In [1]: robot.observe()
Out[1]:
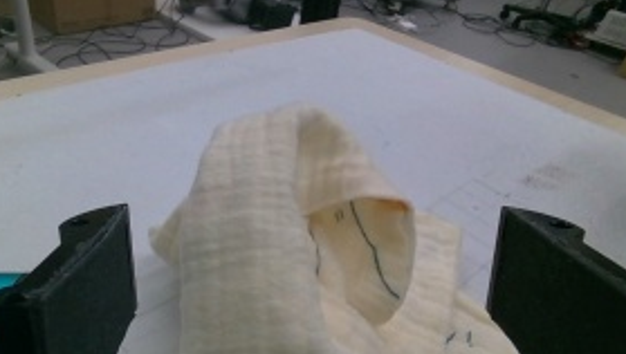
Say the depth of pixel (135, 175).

28.7 cm

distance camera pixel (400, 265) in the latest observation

19.5 cm

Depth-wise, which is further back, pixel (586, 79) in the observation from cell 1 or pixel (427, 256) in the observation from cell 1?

Pixel (586, 79) in the observation from cell 1

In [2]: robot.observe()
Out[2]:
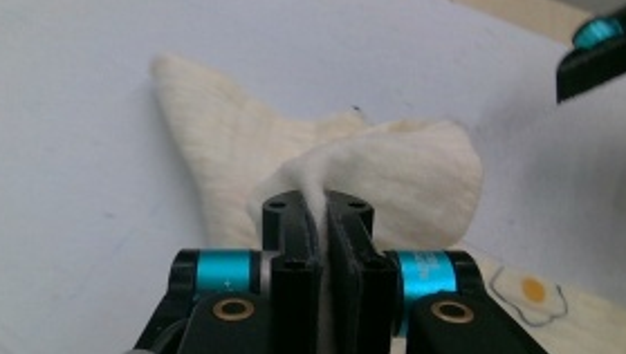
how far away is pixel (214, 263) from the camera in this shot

8.3 cm

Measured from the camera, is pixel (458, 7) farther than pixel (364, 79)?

Yes

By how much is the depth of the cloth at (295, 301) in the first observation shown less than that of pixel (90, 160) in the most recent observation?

5.9 cm

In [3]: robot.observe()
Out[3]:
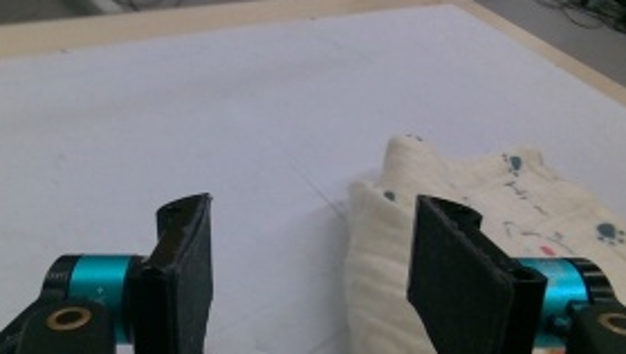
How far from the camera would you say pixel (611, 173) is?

35.0 cm

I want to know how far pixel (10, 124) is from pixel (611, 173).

37.1 cm

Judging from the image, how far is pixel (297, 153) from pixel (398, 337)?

12.7 cm

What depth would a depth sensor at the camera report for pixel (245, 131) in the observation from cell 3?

27.5 cm

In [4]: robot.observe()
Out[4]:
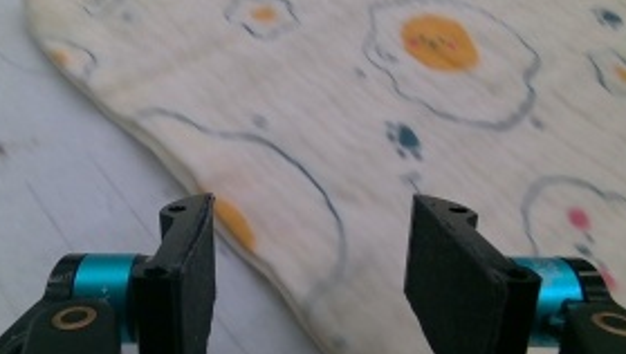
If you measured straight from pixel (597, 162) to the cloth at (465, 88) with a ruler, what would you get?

5.7 cm

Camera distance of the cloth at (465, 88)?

20.8 cm

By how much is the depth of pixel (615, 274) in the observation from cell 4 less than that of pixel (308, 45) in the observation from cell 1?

36.5 cm

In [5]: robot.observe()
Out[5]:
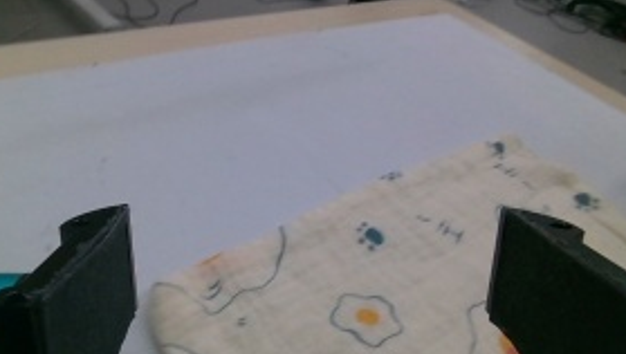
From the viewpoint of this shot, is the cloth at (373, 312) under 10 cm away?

No

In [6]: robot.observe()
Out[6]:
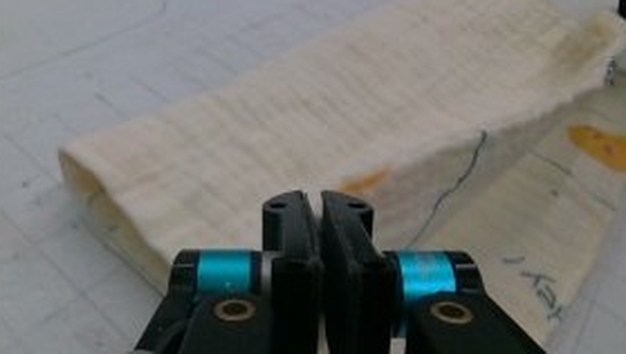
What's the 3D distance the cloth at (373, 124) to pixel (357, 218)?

12.6 cm

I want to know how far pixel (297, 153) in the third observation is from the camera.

27.2 cm

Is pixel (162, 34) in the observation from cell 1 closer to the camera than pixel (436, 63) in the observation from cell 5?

No

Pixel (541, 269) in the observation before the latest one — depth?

8.9 cm

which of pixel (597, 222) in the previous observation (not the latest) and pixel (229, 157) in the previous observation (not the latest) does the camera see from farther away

Pixel (597, 222) in the previous observation (not the latest)

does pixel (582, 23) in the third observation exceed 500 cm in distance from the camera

No

